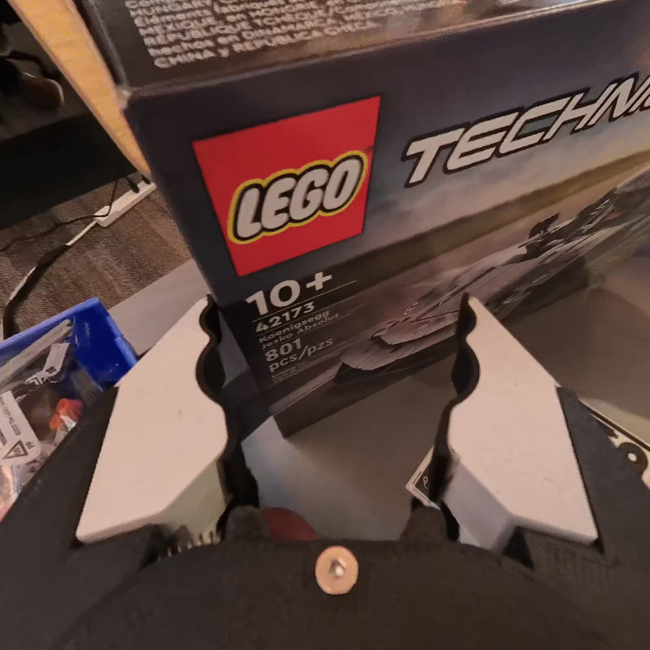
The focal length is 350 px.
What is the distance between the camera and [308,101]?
0.069m

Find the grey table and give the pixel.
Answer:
(364, 452)

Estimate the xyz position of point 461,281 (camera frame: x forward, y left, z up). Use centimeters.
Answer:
(17.3, -6.9, 2.2)

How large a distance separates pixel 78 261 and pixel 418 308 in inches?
54.57

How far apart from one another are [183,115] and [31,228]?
1620 mm

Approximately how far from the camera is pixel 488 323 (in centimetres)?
10.8

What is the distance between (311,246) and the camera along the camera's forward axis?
103 millimetres

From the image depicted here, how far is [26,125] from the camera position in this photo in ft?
5.137

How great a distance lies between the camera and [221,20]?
67mm

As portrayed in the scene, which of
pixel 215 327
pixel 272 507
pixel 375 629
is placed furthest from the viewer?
pixel 272 507

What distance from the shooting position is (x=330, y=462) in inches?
10.76

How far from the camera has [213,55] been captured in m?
0.062

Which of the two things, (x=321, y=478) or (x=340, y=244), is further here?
(x=321, y=478)

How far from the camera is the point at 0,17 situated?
57.41 inches

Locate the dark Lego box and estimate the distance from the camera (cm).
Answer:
[440,194], 10.8 cm

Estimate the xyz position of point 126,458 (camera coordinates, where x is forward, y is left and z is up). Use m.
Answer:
(0.070, 0.039, -0.027)

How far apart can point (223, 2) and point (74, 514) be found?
99 millimetres

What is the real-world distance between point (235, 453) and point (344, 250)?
0.224ft
